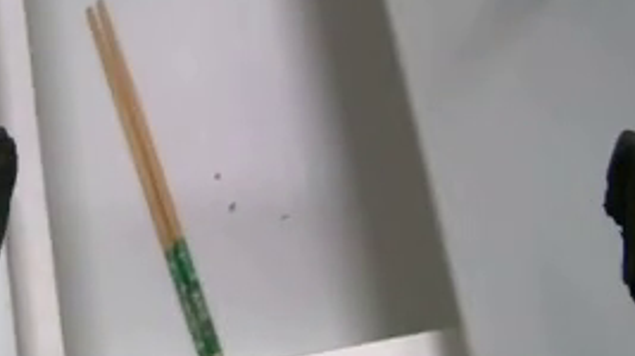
Need depth of the spot at pixel (405,188) from the camera. Answer in centimeters. A rough figure will do. Digits only. Answer: 50
Need depth of the spot at pixel (391,155) from the camera. Answer in centimeters. A rough figure will do. Digits only. Answer: 51
Need depth of the spot at pixel (174,257) from the camera. Answer in centimeters. A rough figure will do. Digits only. Answer: 45
Need depth of the spot at pixel (374,34) from the camera. Answer in centimeters. A rough figure will do. Digits only. Answer: 53
